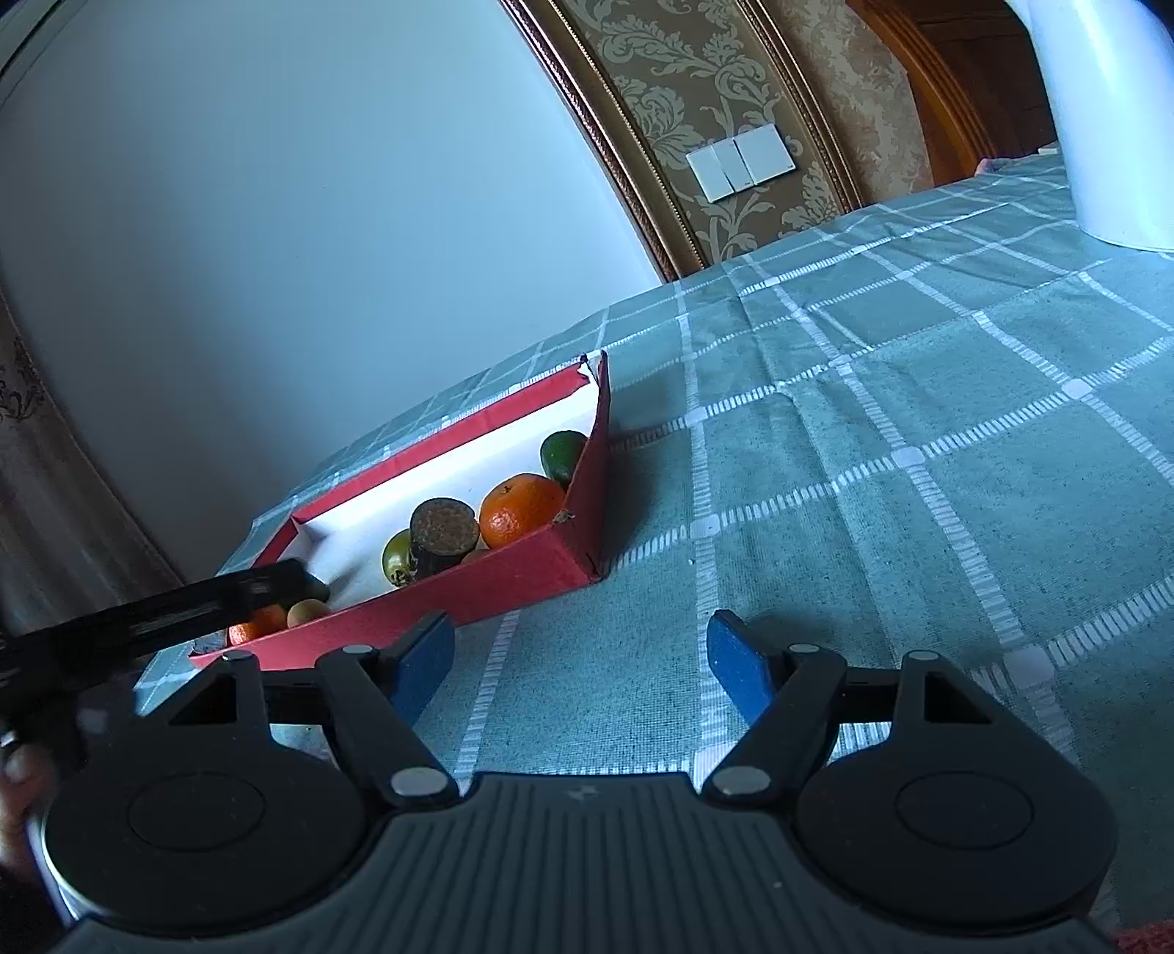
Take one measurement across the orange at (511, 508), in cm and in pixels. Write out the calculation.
Physical size ≈ 4.2 cm
Opposite edges: (479, 525), (559, 485)
Size in pixels = √((559 - 479)² + (525 - 485)²) = 89 px
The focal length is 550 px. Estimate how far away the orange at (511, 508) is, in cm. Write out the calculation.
Depth = focal length · physical size / size in pixels = 550 · 4.2 / 89 = 26.0 cm
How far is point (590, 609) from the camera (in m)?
0.217
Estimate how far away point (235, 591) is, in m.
0.178
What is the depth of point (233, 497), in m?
0.985
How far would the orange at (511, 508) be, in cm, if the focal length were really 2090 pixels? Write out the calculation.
Depth = focal length · physical size / size in pixels = 2090 · 4.2 / 89 = 98.6 cm
